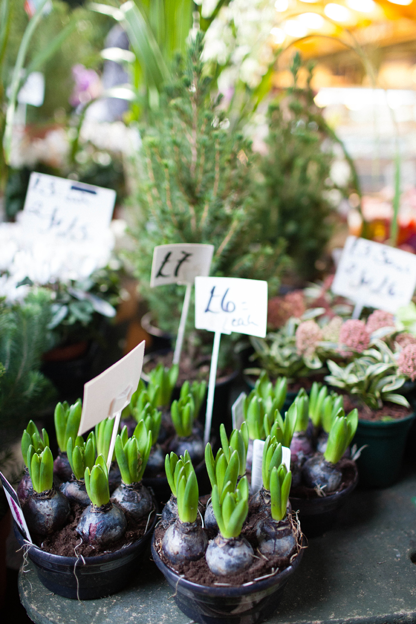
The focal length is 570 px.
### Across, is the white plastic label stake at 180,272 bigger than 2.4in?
yes

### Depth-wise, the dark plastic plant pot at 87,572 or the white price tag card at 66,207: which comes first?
The dark plastic plant pot is the nearer one.

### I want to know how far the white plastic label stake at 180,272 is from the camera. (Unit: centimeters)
About 87.9cm.

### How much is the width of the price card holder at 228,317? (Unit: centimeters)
About 9.8cm across.

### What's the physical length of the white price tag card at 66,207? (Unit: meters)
I'd put the white price tag card at 66,207 at 0.168m.

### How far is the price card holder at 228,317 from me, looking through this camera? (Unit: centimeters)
The camera is 79.1cm from the price card holder at 228,317.

